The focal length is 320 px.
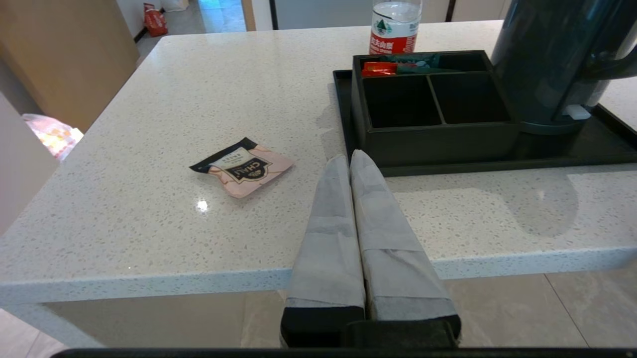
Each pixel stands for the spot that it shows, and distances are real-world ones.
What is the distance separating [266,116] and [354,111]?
0.14 metres

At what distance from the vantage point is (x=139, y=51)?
106.35 inches

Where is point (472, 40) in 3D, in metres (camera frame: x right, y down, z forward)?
(0.313, -0.285, 0.646)

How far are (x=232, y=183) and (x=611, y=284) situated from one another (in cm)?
146.0

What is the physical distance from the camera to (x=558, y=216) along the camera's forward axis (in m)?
0.33

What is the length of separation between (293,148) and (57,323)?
32.4 centimetres

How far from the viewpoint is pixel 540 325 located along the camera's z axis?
1.07 m

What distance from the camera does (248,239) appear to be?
31.8 cm

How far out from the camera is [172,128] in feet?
1.48

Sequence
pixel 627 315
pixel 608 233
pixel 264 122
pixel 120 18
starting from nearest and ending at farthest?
1. pixel 608 233
2. pixel 264 122
3. pixel 627 315
4. pixel 120 18

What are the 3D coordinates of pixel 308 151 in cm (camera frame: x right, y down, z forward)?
(-1.1, -3.8, 40.9)

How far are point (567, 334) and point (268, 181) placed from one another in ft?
3.98

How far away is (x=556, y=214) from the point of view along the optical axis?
0.33m

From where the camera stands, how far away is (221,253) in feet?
1.01

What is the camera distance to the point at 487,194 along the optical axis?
1.141 feet

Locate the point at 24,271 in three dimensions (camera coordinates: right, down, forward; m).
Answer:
(-0.274, 0.084, 0.301)

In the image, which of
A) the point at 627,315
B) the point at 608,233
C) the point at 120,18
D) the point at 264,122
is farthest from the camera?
the point at 120,18

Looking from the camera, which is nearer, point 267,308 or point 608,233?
point 608,233

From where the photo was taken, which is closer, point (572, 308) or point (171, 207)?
point (171, 207)

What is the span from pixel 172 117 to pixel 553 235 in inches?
19.32

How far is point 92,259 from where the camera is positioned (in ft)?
1.01

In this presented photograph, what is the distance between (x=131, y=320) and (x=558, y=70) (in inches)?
22.96
